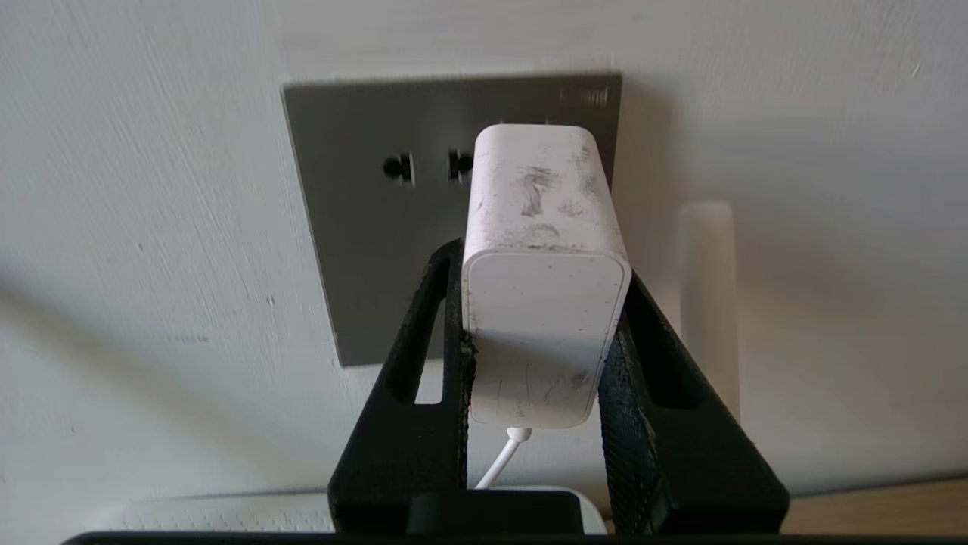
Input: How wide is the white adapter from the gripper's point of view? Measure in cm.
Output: Around 3.0 cm across.
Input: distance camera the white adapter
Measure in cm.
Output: The camera is 8.8 cm from the white adapter.
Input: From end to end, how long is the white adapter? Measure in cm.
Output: It measures roughly 6.9 cm.
